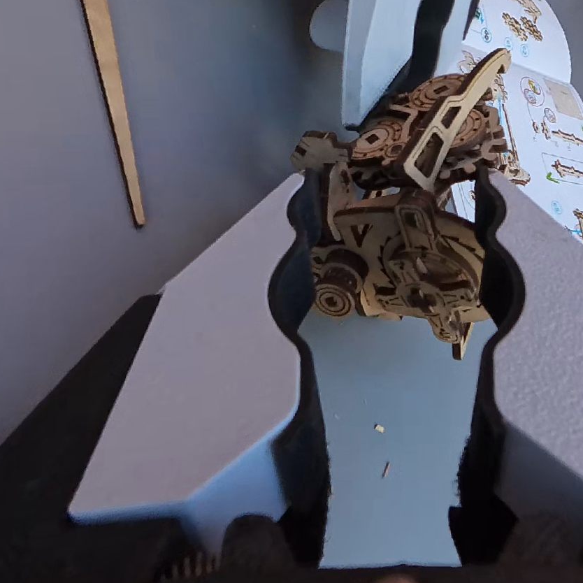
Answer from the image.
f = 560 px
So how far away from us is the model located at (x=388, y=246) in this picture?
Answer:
Depth: 14.4 centimeters.
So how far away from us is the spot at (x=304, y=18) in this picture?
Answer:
Depth: 23.2 centimeters.
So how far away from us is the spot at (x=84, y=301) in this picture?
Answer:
Depth: 15.9 centimeters.
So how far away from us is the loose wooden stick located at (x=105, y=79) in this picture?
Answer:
Depth: 17.8 centimeters.
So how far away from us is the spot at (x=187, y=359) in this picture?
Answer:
Depth: 8.7 centimeters.
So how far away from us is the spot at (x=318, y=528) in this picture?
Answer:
Depth: 16.6 centimeters.
